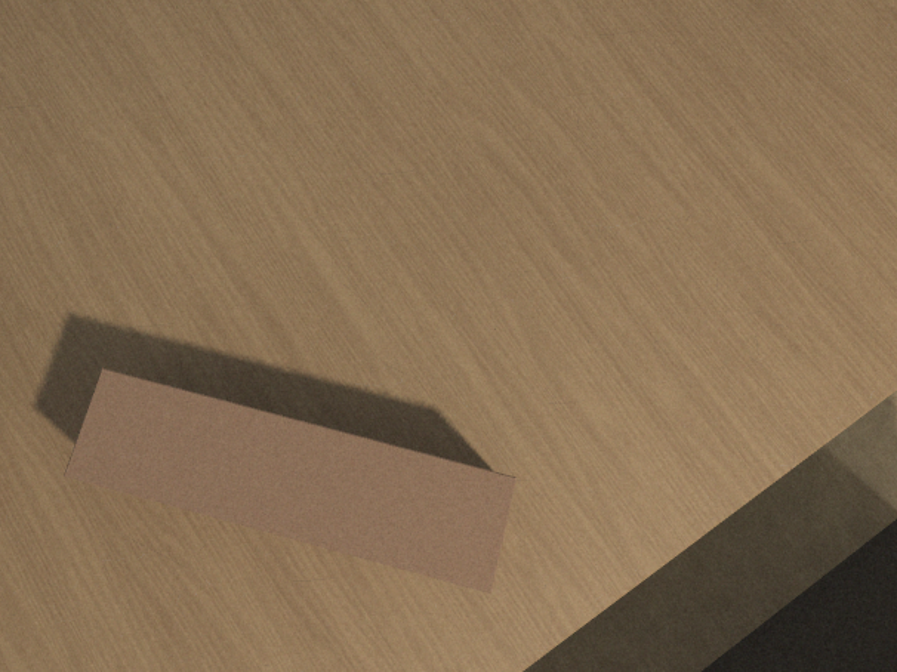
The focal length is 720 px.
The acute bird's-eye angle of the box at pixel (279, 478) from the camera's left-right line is 14 degrees.
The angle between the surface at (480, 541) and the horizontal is 0 degrees.
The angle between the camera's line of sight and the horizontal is 78 degrees.
